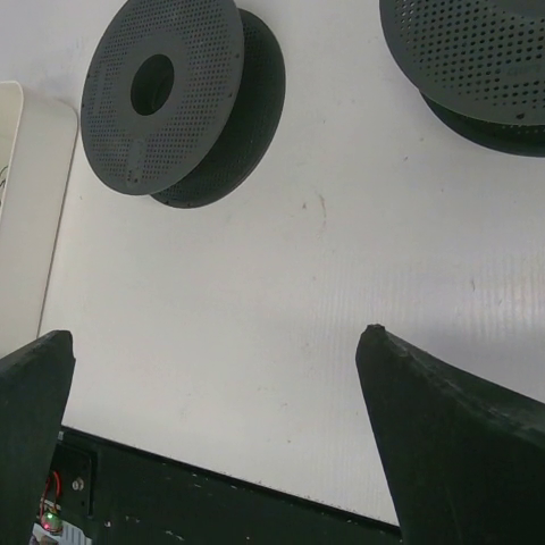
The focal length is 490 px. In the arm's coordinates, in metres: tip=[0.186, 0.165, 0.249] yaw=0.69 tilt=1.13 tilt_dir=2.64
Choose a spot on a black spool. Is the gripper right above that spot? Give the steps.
Black spool: pixel (183, 101)
Where the gripper would land: (424, 329)
Error right in the picture ≈ -0.164 m
Error up in the picture ≈ 0.189 m
Picture right, in the arm's axes = (cos(yaw), sin(yaw)) = (cos(0.69), sin(0.69)) = (0.771, 0.637)
Picture up, in the arm's axes = (-sin(yaw), cos(yaw)) = (-0.637, 0.771)
Move = error right · picture right + error up · picture up = -0.164 · (0.771, 0.637) + 0.189 · (-0.637, 0.771) = (-0.247, 0.041) m
Goal = tip + move = (0.186, 0.165) + (-0.247, 0.041) = (-0.061, 0.206) m
Distance to move = √((-0.247)² + 0.041²) = 0.250 m
Lined up (within 0.02 m)? 0.250 ≥ 0.02, so no
